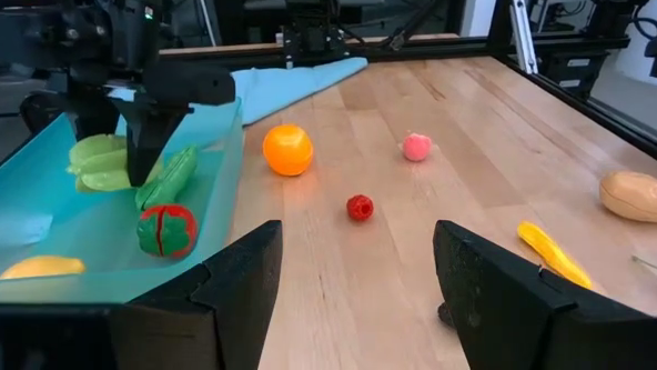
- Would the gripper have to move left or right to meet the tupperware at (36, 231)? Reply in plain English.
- The side of the gripper that the tupperware at (36, 231) is on is the left.
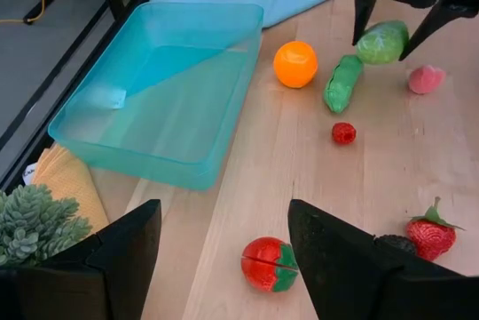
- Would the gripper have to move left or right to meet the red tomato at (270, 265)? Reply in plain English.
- The side of the gripper that the red tomato at (270, 265) is on is the right.
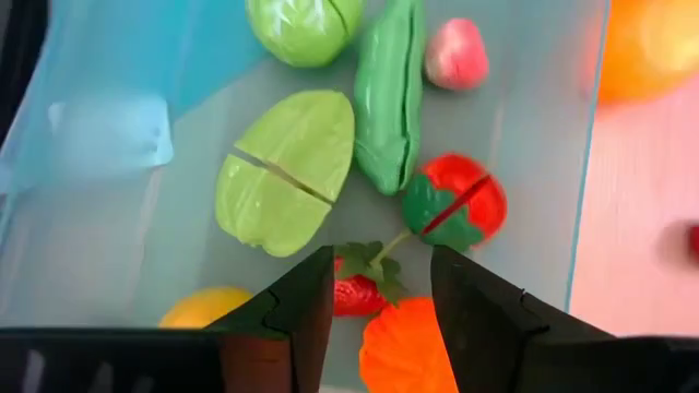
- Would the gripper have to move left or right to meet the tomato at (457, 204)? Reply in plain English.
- The side of the gripper that the tomato at (457, 204) is on is the right.
